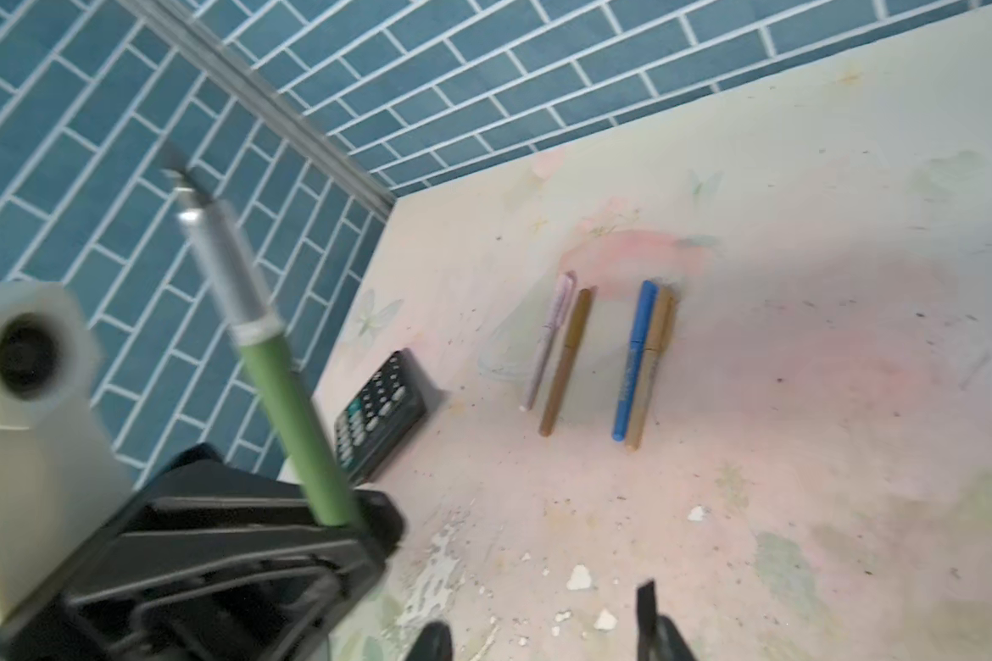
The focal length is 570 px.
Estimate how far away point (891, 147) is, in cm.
44.5
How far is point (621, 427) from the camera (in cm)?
46.0
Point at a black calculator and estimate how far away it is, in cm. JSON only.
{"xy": [385, 410], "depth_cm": 62.7}
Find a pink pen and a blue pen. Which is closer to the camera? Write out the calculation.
Pink pen: pixel (565, 280), depth ≈ 58.1 cm
Blue pen: pixel (651, 290), depth ≈ 50.4 cm
Comparison: 50.4 < 58.1
Closer to the camera: blue pen
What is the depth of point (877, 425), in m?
0.360
